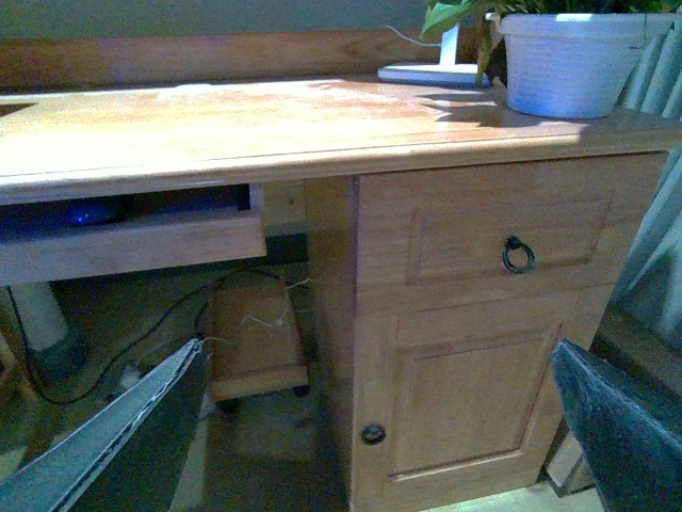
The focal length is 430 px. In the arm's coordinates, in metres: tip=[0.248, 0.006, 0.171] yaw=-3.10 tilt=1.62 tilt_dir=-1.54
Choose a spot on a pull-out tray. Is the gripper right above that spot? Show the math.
Pull-out tray: at (129, 245)
Where the gripper would land: (373, 501)
Offset right in the image ≈ -0.207 m
Offset up in the image ≈ 0.276 m
Image right, in the arm's axes = (cos(yaw), sin(yaw)) = (cos(-3.10), sin(-3.10)) = (-0.999, -0.042)
Image up, in the arm's axes = (-sin(yaw), cos(yaw)) = (0.042, -0.999)
Move = offset right × image right + offset up × image up = -0.207 × (-0.999, -0.042) + 0.276 × (0.042, -0.999) = (0.218, -0.267) m
Goal = tip + move = (0.248, 0.006) + (0.218, -0.267) = (0.466, -0.261) m
Distance to move = √(0.218² + (-0.267)²) = 0.345 m
Lined up (within 0.02 m)? 0.345 ≥ 0.02, so no
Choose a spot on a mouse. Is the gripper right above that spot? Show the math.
Mouse: at (80, 213)
Where the gripper would land: (373, 501)
Offset right in the image ≈ -0.250 m
Offset up in the image ≈ 0.286 m
Image right, in the arm's axes = (cos(yaw), sin(yaw)) = (cos(-3.10), sin(-3.10)) = (-0.999, -0.042)
Image up, in the arm's axes = (-sin(yaw), cos(yaw)) = (0.042, -0.999)
Move = offset right × image right + offset up × image up = -0.250 × (-0.999, -0.042) + 0.286 × (0.042, -0.999) = (0.262, -0.275) m
Goal = tip + move = (0.248, 0.006) + (0.262, -0.275) = (0.510, -0.269) m
Distance to move = √(0.262² + (-0.275)²) = 0.380 m
Lined up (within 0.02 m)? 0.380 ≥ 0.02, so no
